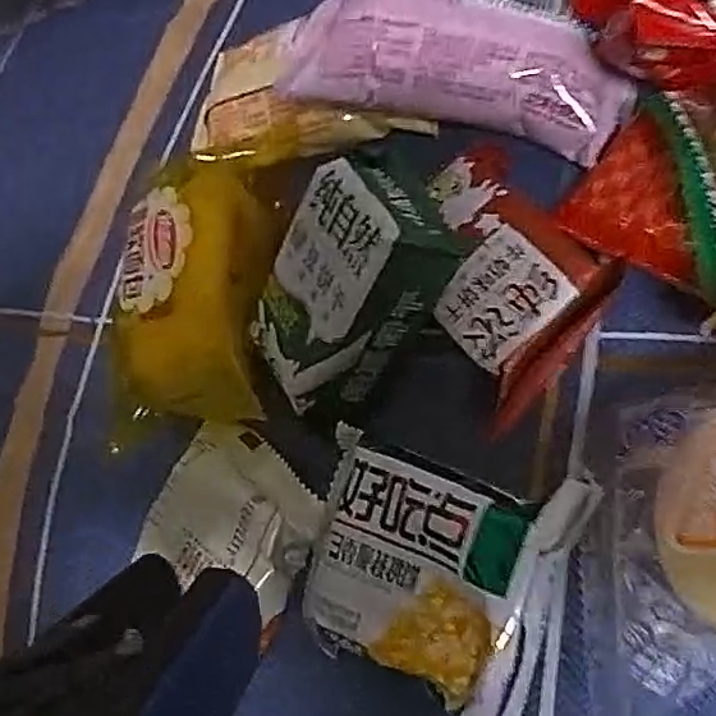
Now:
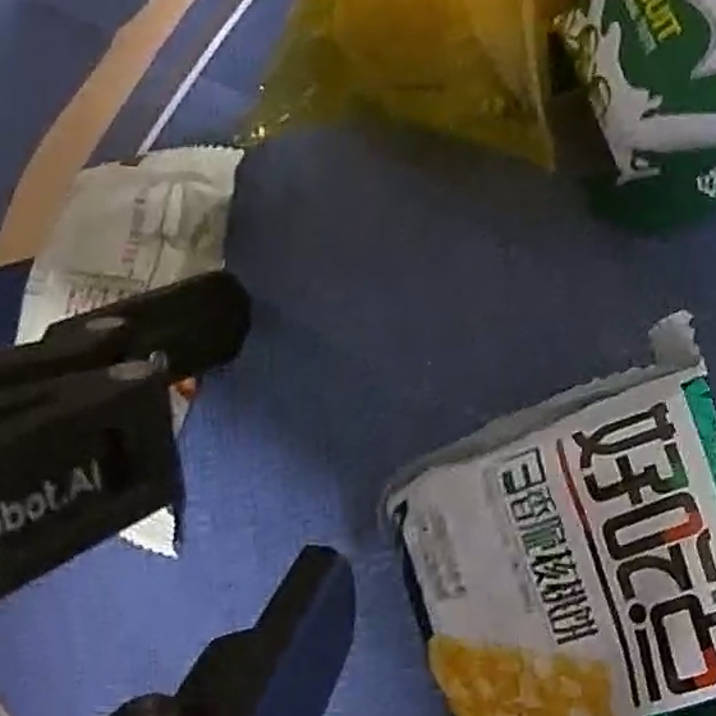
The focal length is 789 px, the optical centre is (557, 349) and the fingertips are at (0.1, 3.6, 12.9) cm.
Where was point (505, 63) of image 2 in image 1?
[225, 367]
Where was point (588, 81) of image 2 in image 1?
[269, 361]
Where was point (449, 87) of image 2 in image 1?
[203, 392]
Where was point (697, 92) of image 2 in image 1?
[311, 352]
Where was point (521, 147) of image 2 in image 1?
[249, 412]
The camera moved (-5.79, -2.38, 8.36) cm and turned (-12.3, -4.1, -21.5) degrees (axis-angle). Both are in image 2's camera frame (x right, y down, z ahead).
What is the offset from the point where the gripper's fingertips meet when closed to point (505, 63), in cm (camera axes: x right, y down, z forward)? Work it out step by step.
Same point in image 1: (225, 367)
Lens distortion: too large to triangulate
Estimated depth ~ 12.9 cm
Right of the camera ~ -0.9 cm
Down from the camera ~ -4.9 cm
Offset = (right, down, depth) - fingertips = (-0.9, -4.9, 12.9) - (0.1, 3.6, 12.9) = (-1.0, -8.5, 0.0) cm
Between the fingers? no
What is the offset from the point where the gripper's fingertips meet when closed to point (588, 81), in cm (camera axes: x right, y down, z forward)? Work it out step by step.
Same point in image 1: (269, 361)
Lens distortion: too large to triangulate
Estimated depth ~ 12.2 cm
Right of the camera ~ 0.5 cm
Down from the camera ~ -4.3 cm
Offset = (right, down, depth) - fingertips = (0.5, -4.3, 12.2) - (0.1, 3.6, 12.9) = (0.4, -7.9, -0.7) cm
Between the fingers? no
